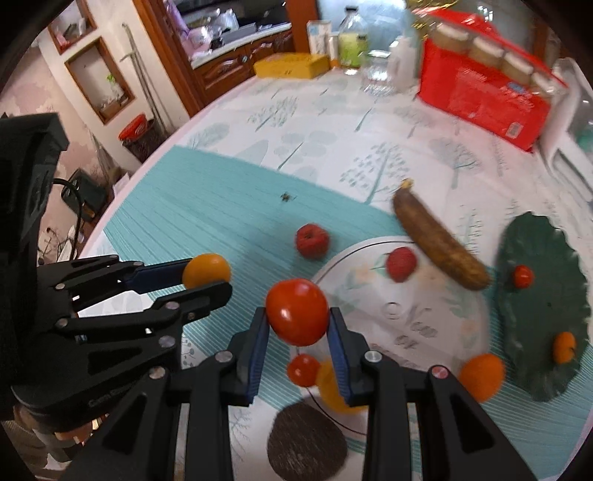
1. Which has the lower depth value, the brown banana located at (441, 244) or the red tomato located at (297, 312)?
The red tomato is closer to the camera.
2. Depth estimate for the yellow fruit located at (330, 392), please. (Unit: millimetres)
Maybe 134 millimetres.
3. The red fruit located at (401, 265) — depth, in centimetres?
18.3 centimetres or so.
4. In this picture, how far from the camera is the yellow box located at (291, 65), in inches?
I'd say 16.2 inches.
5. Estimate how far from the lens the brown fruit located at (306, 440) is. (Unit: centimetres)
11.4 centimetres.
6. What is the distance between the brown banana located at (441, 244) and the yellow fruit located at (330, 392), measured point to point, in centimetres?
Roughly 15.8 centimetres in a straight line.
